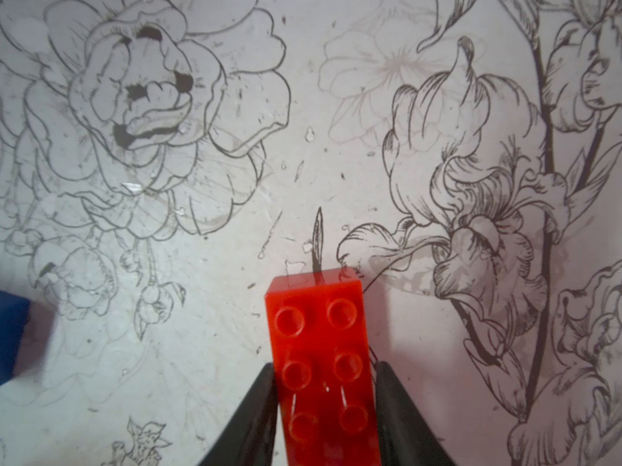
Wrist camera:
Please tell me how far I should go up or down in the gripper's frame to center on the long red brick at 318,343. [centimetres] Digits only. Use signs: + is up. 2.0
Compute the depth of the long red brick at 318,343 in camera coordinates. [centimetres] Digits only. 8.3
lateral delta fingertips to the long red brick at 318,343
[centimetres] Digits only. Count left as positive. 0.3
